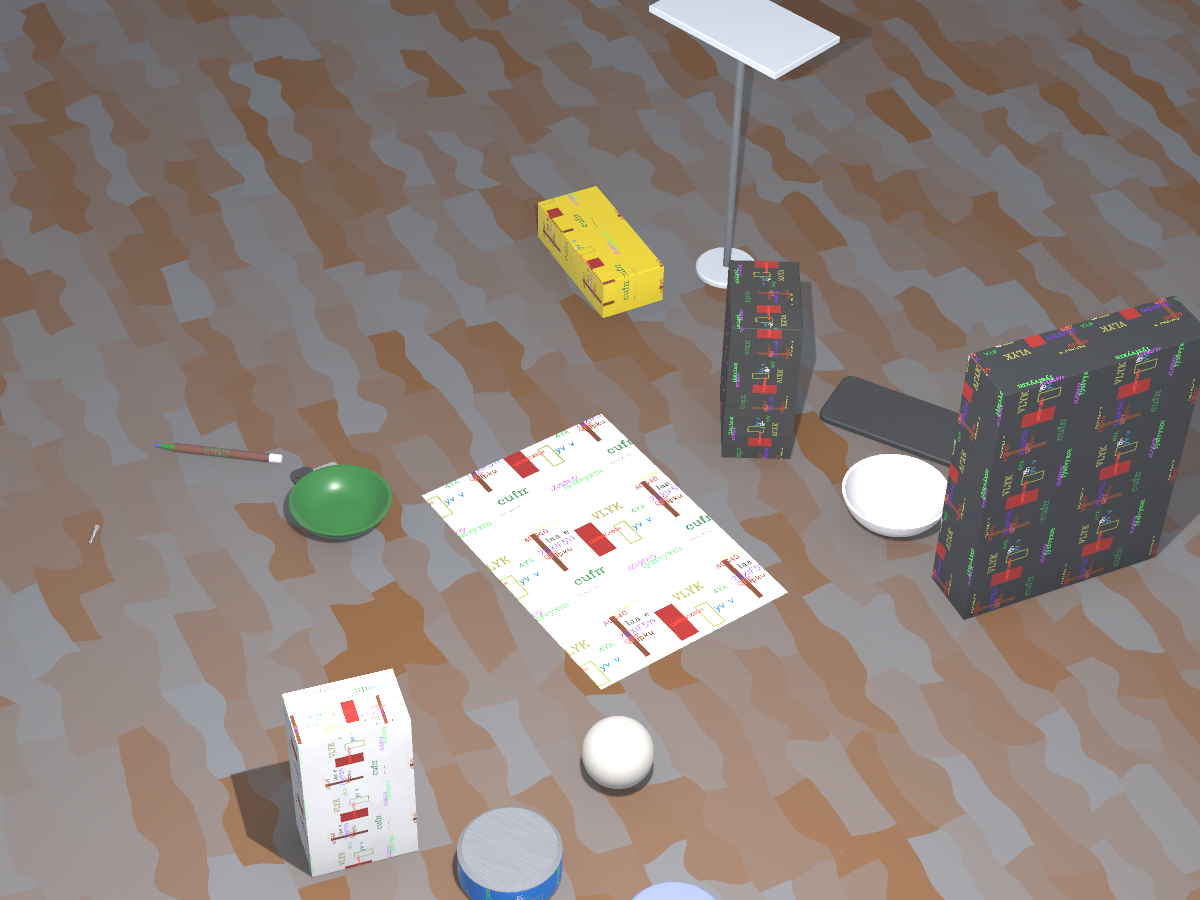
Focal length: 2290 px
Which sits in front relative to the camera, the surface at (711,210) or the bowl seen at (340,501)? Reply in plain English.

Should be the bowl seen at (340,501).

How far from the camera would you say the surface at (605,369) is in feet? Reply in plain English.

7.6 feet, roughly.

What distance is the pen seen at (223,452) from the camera at in feet? Reply in plain English.

That's 7.3 feet.

Depth to the surface at (1075,543), please. Use feet. Reply in plain English.

Depth: 6.8 feet.

For this image, determine the depth of the surface at (618,466). Use feet. Reply in plain English.

About 7.3 feet from the camera.

How far does the camera sit from the surface at (1181,290) in feet? Reply in plain English.

About 8.0 feet.

